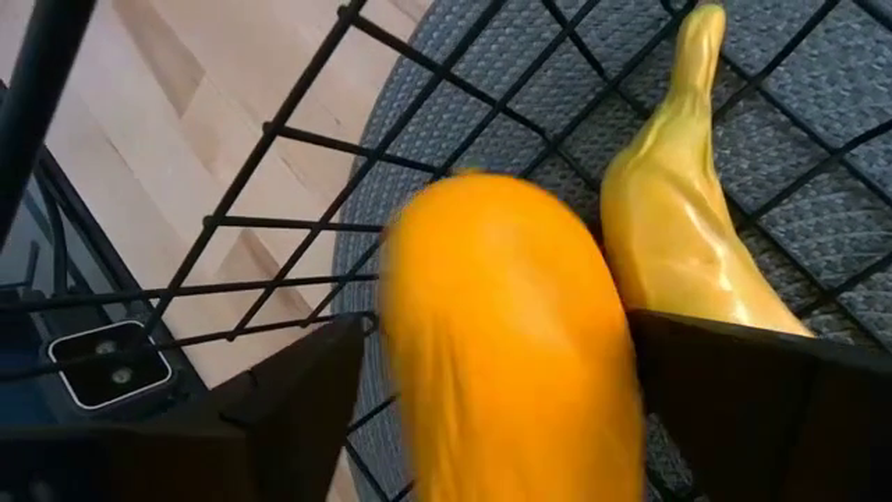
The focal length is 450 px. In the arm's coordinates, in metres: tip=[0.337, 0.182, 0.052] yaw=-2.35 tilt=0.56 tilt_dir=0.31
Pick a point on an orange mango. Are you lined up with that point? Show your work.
Orange mango: at (488, 265)
Where the gripper would land: (498, 327)
Error right in the image: about 0.005 m (as if seen from straight overhead; perspective puts the point's pixel left of the landing spot)
Error up in the image: about 0.018 m
Image right, in the arm's axes = (cos(yaw), sin(yaw)) = (cos(-2.35), sin(-2.35)) = (-0.703, -0.711)
Image up, in the arm's axes = (-sin(yaw), cos(yaw)) = (0.711, -0.703)
Move = error right * image right + error up * image up = 0.005 * (-0.703, -0.711) + 0.018 * (0.711, -0.703) = (0.009, -0.016) m
Goal = tip + move = (0.337, 0.182) + (0.009, -0.016) = (0.346, 0.166) m
Length of the move = sqrt(0.009^2 + (-0.016)^2) = 0.018 m
Lined up (within 0.02 m)? 0.018 < 0.02, so yes
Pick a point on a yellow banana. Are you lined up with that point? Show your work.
Yellow banana: at (690, 223)
Where the gripper would land: (498, 327)
Error right in the image: about 0.040 m
Error up in the image: about 0.025 m
Image right, in the arm's axes = (cos(yaw), sin(yaw)) = (cos(-2.35), sin(-2.35)) = (-0.703, -0.711)
Image up, in the arm's axes = (-sin(yaw), cos(yaw)) = (0.711, -0.703)
Move = error right * image right + error up * image up = 0.040 * (-0.703, -0.711) + 0.025 * (0.711, -0.703) = (-0.010, -0.046) m
Goal = tip + move = (0.337, 0.182) + (-0.010, -0.046) = (0.327, 0.136) m
Length of the move = sqrt((-0.010)^2 + (-0.046)^2) = 0.047 m
Lined up (within 0.02 m)? 0.047 >= 0.02, so no
